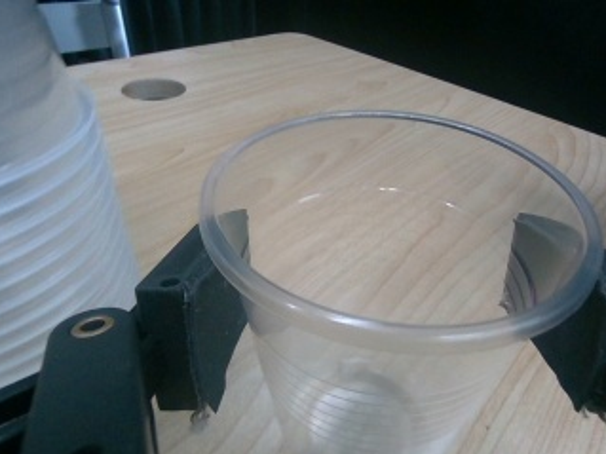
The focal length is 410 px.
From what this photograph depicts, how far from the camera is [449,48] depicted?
115.0cm

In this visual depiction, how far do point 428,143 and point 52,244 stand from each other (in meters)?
0.12

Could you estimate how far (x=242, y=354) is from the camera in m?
0.15

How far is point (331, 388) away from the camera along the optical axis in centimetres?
7.7

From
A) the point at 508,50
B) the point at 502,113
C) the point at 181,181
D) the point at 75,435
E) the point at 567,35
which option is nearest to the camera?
the point at 75,435

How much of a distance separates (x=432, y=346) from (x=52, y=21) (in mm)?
1732

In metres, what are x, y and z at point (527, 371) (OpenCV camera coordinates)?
(0.088, 0.057, 0.153)

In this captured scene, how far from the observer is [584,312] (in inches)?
2.79

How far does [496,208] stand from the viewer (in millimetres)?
112

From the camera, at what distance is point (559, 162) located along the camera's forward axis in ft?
0.97

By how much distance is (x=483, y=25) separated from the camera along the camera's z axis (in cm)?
105.6

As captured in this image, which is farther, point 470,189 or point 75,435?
point 470,189

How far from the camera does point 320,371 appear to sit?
0.247 ft

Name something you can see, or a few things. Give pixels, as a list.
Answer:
- clear plastic cup (396, 314)

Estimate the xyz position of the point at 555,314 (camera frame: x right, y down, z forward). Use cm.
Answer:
(4.1, 1.4, 6.3)

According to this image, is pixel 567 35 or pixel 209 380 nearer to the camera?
pixel 209 380

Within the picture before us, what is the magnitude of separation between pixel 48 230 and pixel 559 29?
115.5cm

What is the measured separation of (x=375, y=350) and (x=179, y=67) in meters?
0.40
